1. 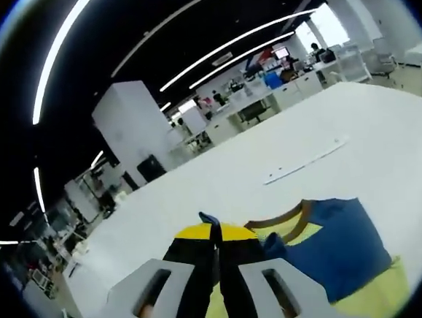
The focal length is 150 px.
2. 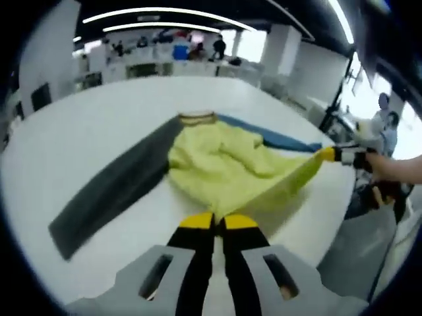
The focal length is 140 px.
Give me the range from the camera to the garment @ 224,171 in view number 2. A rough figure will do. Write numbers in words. twenty-seven centimetres
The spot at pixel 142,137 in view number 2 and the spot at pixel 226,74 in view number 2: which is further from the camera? the spot at pixel 226,74 in view number 2
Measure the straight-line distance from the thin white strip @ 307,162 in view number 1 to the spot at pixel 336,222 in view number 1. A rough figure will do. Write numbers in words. twenty-two centimetres
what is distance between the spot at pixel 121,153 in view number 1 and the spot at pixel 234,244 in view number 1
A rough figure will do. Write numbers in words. three hundred thirty-six centimetres
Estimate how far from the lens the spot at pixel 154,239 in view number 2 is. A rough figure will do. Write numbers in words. sixteen centimetres
